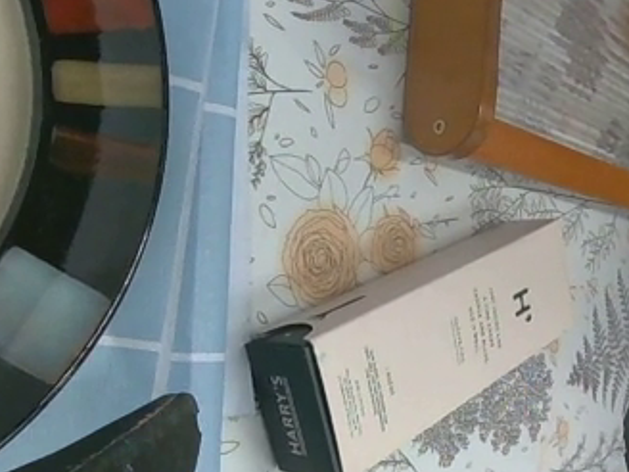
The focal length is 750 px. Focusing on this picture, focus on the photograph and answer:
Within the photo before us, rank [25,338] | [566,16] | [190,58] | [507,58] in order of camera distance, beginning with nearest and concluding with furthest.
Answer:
[25,338] < [190,58] < [507,58] < [566,16]

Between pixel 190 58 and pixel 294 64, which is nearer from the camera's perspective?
pixel 190 58

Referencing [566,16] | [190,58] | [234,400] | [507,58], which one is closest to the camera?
[190,58]

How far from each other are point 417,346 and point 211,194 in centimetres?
9.4

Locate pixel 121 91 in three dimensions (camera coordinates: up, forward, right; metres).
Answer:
(0.038, 0.216, -0.051)

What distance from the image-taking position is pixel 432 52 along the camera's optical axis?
31.8 centimetres

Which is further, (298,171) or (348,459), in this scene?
(298,171)

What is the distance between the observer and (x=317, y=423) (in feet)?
0.84

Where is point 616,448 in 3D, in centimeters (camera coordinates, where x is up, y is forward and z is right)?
(-13.9, 46.5, 19.9)

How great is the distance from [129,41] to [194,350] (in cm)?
9.6

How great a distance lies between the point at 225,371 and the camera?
26.0 centimetres

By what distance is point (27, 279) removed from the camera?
20.3 centimetres

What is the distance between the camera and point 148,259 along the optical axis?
0.770ft

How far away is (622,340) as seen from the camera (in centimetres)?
46.6

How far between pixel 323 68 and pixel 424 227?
0.277 ft

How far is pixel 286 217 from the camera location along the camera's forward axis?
28.6 cm

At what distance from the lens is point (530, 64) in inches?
15.25

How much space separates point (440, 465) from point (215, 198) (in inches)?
6.87

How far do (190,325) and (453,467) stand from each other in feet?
0.56

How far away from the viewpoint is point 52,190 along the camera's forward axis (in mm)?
209

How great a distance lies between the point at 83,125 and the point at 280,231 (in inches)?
3.58

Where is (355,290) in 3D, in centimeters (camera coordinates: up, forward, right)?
(-2.2, 30.2, 1.7)

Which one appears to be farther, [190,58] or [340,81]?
[340,81]
